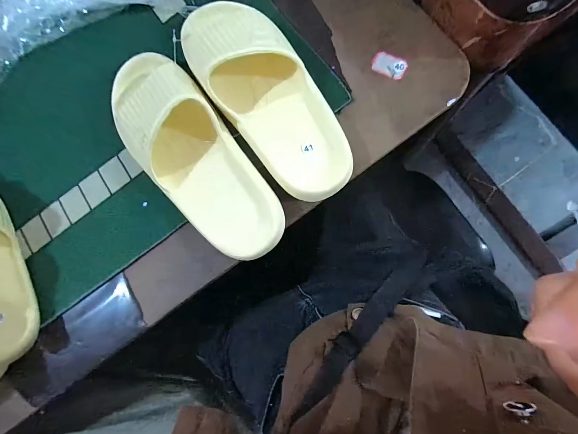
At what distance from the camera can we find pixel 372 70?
321mm

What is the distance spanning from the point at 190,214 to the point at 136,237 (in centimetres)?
9.9

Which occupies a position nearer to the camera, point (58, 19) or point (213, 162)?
point (213, 162)

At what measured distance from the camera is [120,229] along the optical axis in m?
0.347

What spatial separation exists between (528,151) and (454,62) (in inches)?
33.90

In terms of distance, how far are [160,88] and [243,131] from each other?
9.2cm

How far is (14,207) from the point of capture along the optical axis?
0.376 m

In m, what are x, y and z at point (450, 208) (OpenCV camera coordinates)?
(0.312, -0.016, 0.552)

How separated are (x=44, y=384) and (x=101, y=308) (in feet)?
0.365

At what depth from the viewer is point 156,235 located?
350 mm

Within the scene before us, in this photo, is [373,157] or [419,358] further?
[373,157]

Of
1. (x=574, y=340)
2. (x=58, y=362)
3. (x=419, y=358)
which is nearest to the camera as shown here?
(x=574, y=340)

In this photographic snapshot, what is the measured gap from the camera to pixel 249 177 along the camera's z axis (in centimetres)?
30.3

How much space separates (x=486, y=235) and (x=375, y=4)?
2.909 feet

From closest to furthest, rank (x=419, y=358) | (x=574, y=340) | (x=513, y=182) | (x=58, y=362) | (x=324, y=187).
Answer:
(x=574, y=340), (x=419, y=358), (x=324, y=187), (x=58, y=362), (x=513, y=182)

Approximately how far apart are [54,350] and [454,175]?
107.9 centimetres

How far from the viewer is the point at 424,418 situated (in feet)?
0.582

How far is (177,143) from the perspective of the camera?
0.318 metres

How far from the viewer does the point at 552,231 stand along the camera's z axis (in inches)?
38.37

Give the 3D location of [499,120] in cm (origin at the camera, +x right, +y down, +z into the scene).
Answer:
(66.6, -30.7, 90.5)

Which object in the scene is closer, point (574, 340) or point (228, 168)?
point (574, 340)

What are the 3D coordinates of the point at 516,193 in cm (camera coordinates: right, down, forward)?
(76.0, -7.9, 95.2)

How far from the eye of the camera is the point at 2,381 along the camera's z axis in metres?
0.334
